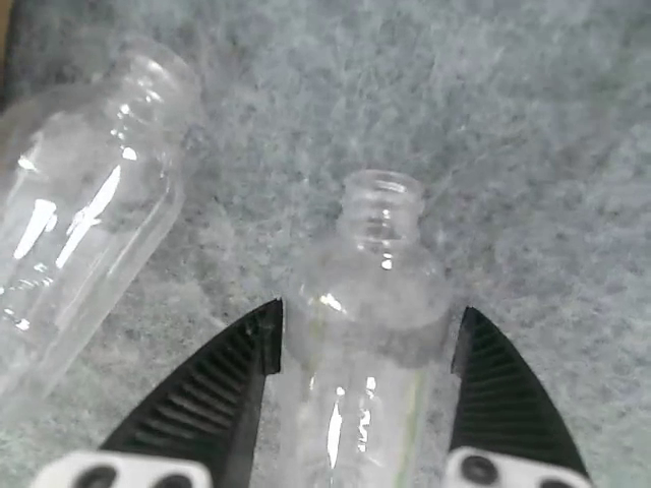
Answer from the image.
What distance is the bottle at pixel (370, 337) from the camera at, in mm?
Approximately 148 mm.

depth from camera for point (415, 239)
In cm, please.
I'd estimate 13.5 cm.

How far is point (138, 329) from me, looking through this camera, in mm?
It's 152 mm away.

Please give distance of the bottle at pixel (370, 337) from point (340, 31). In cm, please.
Approximately 9.0 cm.

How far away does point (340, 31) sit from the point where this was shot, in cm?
Depth: 11.4 cm.

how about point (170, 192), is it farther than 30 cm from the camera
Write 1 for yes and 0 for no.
0

